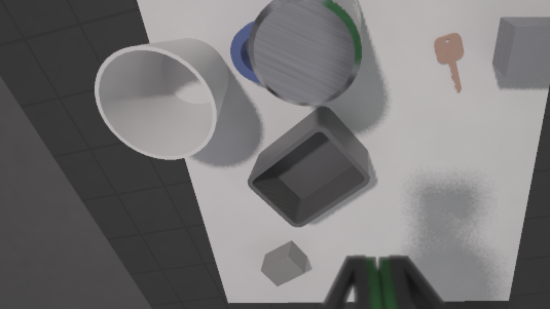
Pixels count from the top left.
Tell the distance of the fingers tips to the block at (540, 46).

Roughly 27.5 centimetres

Should the TCP slide left or right to align with the key at (450, 54)?

Right

Say the move that gets the fingers lined up with the can at (308, 41).

Left by 2.5 centimetres, up by 1.8 centimetres

Distance, please: fingertips to the block at (284, 263).

Roughly 36.2 centimetres

Would moving the gripper 50 centimetres in its pointing direction leave it still before the tray at (310, 168)? True or false?

False

